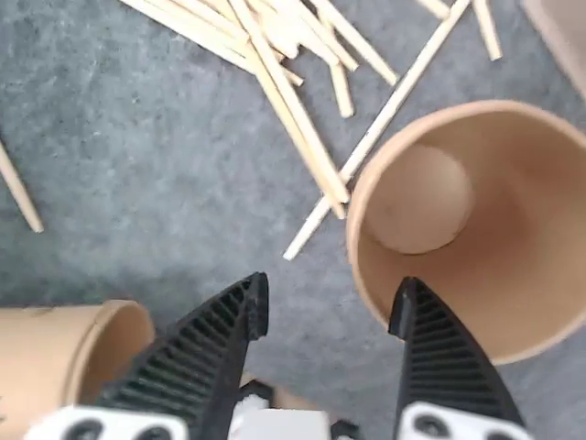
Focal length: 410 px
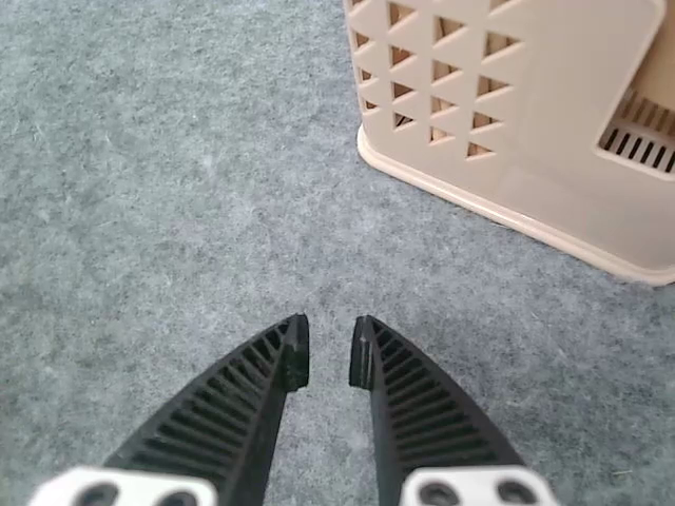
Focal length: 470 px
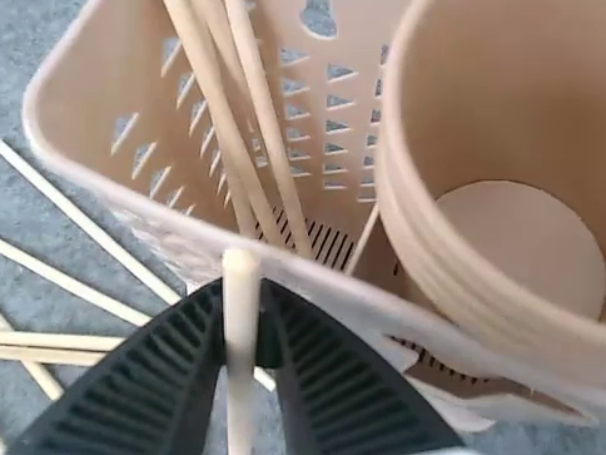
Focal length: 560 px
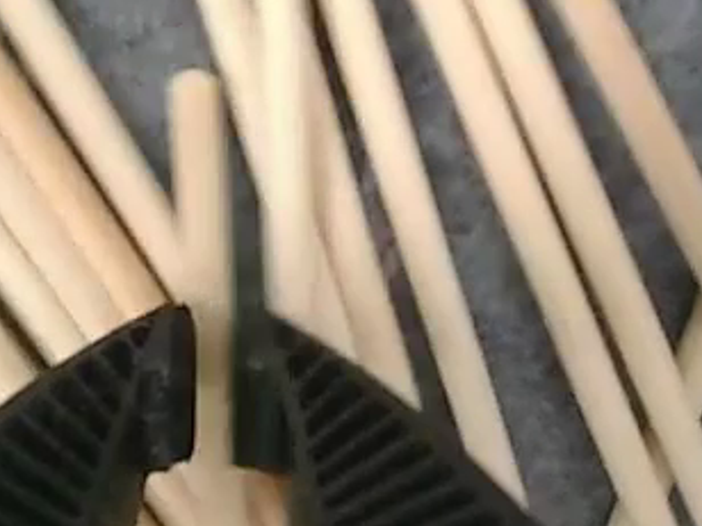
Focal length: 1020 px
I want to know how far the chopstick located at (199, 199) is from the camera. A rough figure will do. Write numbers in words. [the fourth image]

One hundred twenty-three millimetres.

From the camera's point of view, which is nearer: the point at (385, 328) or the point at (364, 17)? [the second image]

The point at (385, 328).

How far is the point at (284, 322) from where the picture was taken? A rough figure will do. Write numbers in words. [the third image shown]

One hundred fourteen millimetres.

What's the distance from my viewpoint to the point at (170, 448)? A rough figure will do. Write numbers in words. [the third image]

Eighty-five millimetres.

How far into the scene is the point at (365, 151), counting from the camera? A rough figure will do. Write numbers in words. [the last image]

One hundred twenty-seven millimetres.

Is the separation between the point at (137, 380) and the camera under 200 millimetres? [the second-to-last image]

Yes.

